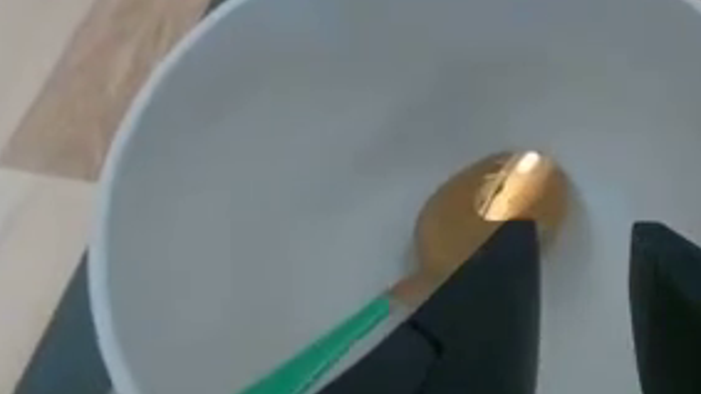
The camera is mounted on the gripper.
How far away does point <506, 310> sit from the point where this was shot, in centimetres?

7.7 centimeters

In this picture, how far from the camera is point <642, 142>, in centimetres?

20.1 centimeters

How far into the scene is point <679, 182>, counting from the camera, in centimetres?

19.2 centimeters

